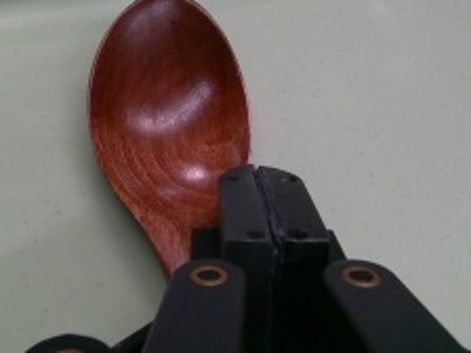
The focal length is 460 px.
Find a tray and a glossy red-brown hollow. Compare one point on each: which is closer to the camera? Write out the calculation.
Tray: at (448, 104), depth ≈ 16.7 cm
Glossy red-brown hollow: at (171, 112), depth ≈ 10.8 cm
Comparison: 10.8 < 16.7
Answer: glossy red-brown hollow
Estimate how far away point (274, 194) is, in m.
0.094
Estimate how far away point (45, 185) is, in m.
0.111
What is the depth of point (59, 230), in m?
0.108
